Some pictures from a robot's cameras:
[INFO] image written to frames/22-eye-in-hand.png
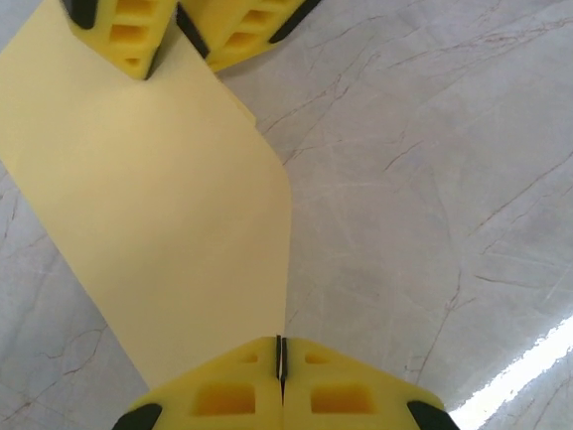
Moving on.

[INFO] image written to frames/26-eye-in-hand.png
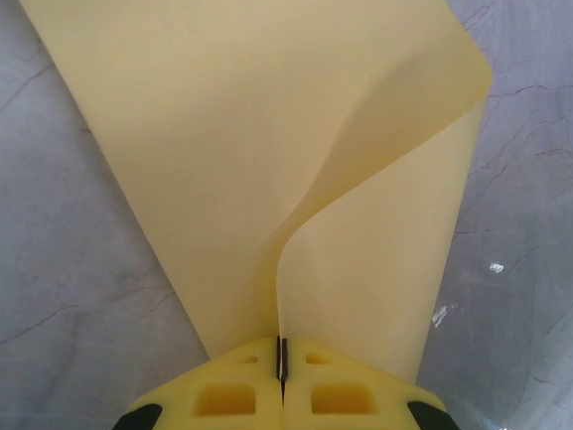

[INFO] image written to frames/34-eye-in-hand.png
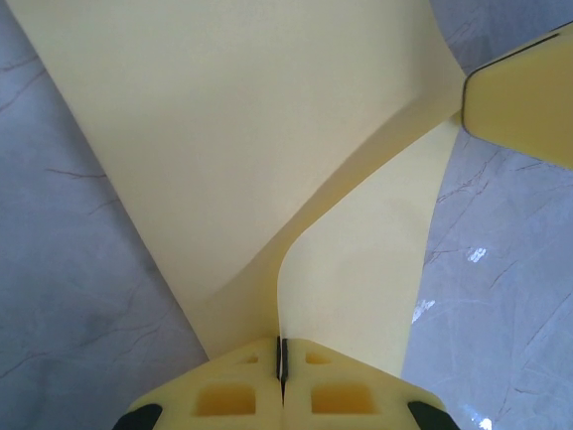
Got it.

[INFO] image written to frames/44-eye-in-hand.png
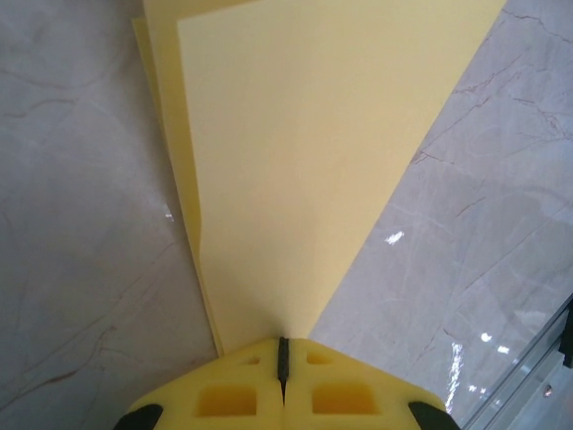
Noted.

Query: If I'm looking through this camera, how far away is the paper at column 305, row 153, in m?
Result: About 0.079m.
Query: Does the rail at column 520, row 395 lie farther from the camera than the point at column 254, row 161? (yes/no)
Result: Yes.
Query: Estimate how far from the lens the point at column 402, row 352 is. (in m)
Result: About 0.136m.
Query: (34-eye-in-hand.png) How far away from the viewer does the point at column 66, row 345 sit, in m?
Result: About 0.071m.
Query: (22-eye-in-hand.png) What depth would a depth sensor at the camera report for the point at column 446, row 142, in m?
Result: About 0.148m.
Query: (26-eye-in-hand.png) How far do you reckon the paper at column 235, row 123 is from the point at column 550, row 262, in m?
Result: About 0.138m.
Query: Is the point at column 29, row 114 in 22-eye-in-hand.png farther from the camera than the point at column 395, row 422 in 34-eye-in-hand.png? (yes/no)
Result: Yes.
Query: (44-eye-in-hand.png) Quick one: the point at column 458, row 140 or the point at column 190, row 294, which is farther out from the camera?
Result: The point at column 458, row 140.
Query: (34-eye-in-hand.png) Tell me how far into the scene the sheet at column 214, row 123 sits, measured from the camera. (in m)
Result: About 0.081m.
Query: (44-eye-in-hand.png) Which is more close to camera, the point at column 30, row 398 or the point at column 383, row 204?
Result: The point at column 30, row 398.
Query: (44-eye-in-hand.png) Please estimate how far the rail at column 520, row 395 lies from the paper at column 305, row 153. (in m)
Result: About 0.277m.
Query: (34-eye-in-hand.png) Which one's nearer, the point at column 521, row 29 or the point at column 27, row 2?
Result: The point at column 27, row 2.
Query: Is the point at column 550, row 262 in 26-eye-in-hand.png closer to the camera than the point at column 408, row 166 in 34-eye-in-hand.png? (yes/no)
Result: No.
